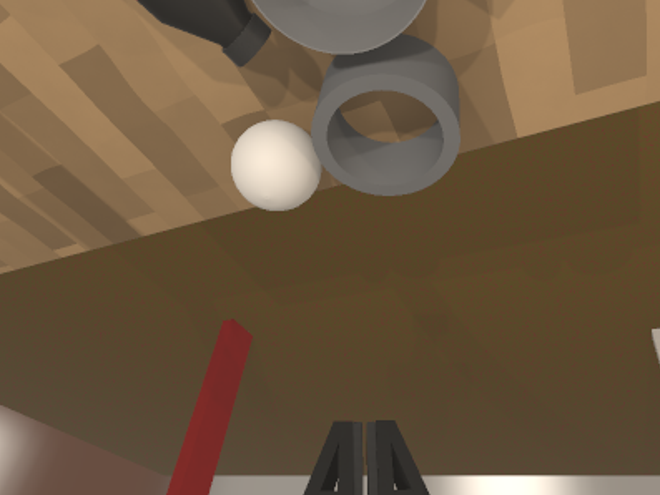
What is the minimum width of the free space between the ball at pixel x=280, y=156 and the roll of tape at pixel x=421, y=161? 0.008 meters
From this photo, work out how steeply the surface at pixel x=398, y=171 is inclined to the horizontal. 90 deg
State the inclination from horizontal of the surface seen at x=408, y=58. 90 deg
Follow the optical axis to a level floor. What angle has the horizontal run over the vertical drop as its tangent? 51 deg
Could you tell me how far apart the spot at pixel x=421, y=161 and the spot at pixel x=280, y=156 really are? 0.099 meters
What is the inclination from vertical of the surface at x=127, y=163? 90 deg
